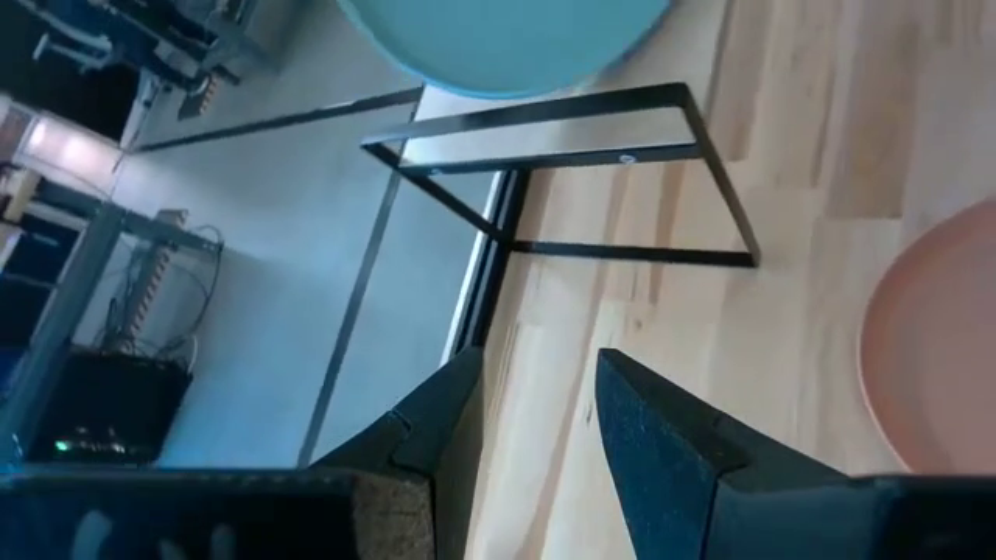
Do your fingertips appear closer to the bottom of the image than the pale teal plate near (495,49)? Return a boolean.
True.
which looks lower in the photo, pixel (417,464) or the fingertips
Pixel (417,464) is lower in the photo.
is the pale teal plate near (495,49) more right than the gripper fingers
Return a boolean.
false
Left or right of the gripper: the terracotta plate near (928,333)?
To grasp the terracotta plate near (928,333), the jaws have to slide right.
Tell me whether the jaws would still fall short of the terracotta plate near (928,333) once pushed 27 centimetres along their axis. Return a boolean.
false
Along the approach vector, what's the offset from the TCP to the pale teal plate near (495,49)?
The axial distance from the jaws to the pale teal plate near (495,49) is 17 centimetres.
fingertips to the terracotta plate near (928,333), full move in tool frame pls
The hand-frame displacement from the fingertips to the terracotta plate near (928,333) is 22 centimetres right, 6 centimetres down and 15 centimetres forward.
